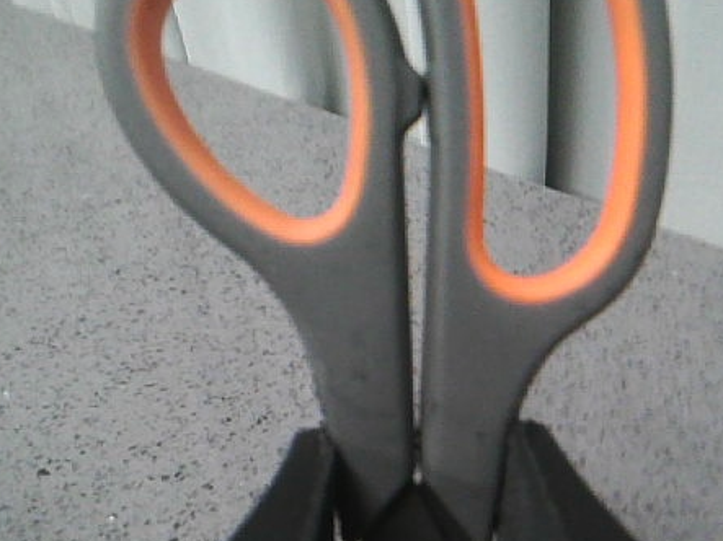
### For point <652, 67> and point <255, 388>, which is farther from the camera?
Point <255, 388>

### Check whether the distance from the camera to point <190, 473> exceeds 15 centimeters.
Yes

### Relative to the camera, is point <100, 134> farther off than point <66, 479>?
Yes

